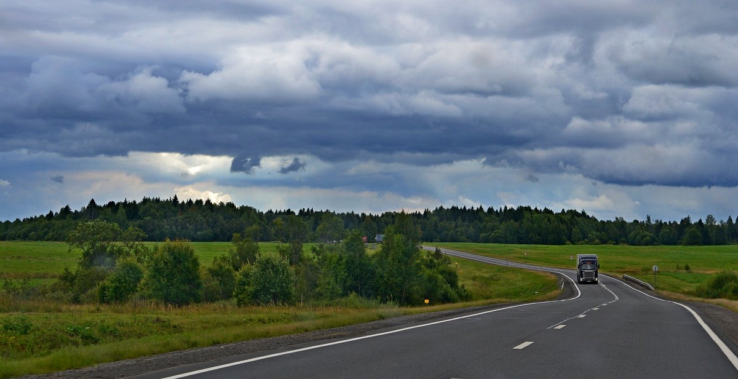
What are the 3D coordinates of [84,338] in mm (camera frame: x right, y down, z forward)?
(-8185, 4274, 19156)

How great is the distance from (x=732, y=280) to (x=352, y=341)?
65909 mm

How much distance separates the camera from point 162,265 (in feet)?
217

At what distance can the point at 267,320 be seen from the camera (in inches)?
998

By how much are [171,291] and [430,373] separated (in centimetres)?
5896

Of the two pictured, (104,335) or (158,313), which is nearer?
(104,335)

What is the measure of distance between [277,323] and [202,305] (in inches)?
551

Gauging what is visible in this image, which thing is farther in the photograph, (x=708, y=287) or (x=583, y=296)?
(x=708, y=287)

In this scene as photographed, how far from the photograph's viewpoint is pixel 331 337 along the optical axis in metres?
17.8

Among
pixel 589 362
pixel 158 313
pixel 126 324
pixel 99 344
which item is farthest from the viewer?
pixel 158 313

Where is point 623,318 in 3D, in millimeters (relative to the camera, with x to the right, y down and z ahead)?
(10028, 5081, 26250)

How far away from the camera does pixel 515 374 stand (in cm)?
1129

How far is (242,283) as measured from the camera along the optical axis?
66625 mm

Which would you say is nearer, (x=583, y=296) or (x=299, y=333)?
(x=299, y=333)

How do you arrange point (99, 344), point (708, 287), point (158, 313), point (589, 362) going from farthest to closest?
point (708, 287) → point (158, 313) → point (99, 344) → point (589, 362)

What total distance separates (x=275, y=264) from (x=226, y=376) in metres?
55.4

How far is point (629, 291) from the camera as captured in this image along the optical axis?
67.8 metres

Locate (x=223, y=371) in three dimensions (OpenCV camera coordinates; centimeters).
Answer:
(-247, 309, 1129)

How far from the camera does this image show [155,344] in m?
15.3

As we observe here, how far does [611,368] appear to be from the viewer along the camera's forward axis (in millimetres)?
12117

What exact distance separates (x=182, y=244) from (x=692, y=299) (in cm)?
4853

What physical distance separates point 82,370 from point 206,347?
12.9 ft

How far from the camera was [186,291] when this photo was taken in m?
67.9
